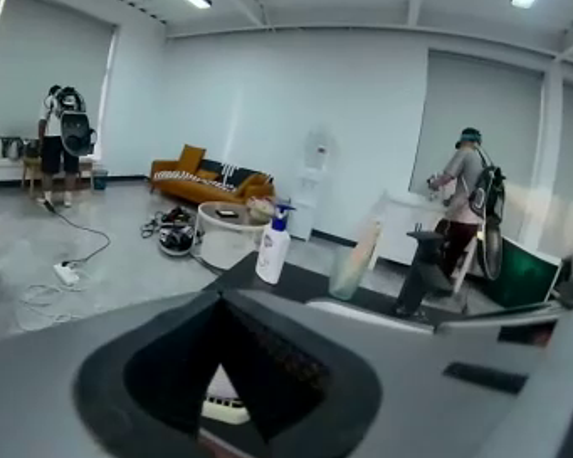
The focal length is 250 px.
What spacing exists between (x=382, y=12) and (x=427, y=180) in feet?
6.163

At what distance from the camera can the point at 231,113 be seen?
311.5 centimetres

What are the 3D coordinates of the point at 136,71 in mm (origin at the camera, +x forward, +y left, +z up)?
(2805, 2149, 2325)

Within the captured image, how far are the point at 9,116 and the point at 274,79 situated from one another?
132.92 inches

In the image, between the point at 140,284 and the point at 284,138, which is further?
the point at 284,138

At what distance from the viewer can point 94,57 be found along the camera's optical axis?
221.8 cm

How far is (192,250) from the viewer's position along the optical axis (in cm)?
200.5

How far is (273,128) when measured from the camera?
301.8 centimetres

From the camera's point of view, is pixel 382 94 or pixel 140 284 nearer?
pixel 140 284

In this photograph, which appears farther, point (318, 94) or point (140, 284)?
point (318, 94)

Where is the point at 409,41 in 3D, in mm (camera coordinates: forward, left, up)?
(2342, -1513, 1974)

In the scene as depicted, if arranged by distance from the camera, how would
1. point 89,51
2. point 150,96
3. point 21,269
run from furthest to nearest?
point 150,96 > point 89,51 > point 21,269

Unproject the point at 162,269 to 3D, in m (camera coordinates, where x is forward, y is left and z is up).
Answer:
(1.666, 0.856, -0.317)

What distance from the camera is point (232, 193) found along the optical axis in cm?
286.7

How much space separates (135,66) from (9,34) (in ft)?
6.025

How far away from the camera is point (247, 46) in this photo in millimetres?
2809

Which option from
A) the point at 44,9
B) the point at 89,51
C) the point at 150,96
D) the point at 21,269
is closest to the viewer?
the point at 21,269

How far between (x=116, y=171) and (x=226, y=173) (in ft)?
5.665

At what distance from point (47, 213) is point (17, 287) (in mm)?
1148

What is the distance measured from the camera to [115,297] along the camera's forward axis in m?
1.231

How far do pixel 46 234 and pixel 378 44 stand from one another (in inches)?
150.01

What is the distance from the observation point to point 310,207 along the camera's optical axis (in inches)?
113.13

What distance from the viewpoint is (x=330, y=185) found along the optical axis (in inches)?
118.22
